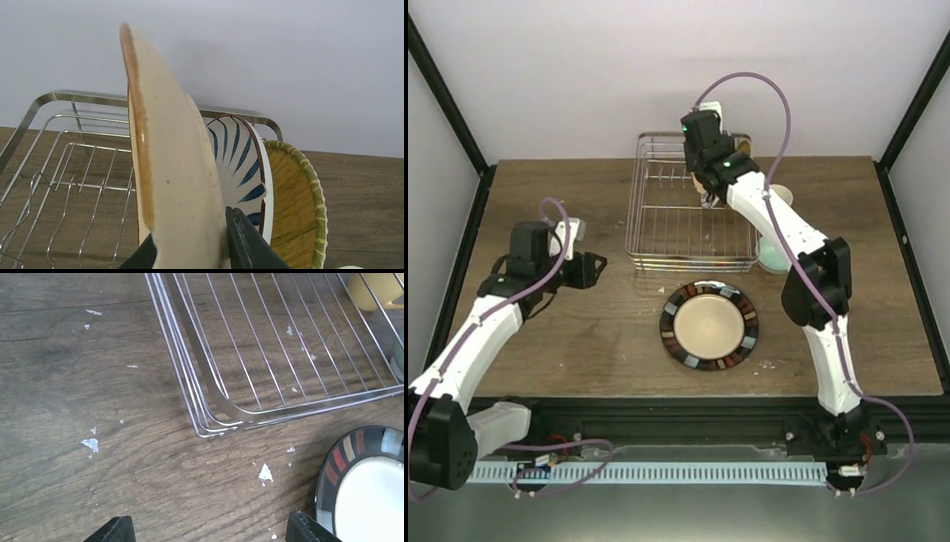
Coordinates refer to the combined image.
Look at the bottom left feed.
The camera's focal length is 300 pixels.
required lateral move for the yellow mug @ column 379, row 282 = right
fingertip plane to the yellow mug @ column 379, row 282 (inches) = 14.7
